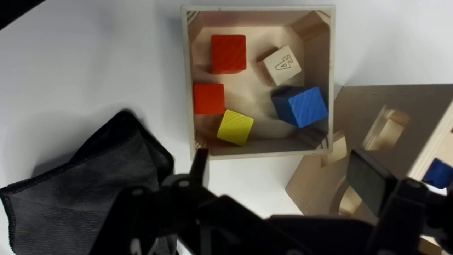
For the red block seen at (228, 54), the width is 3.2 cm.
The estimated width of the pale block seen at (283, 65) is 3.1 cm.
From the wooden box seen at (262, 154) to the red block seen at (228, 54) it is 9.5 cm.
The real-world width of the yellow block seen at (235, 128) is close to 3.1 cm.
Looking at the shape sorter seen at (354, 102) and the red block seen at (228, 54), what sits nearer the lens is the red block.
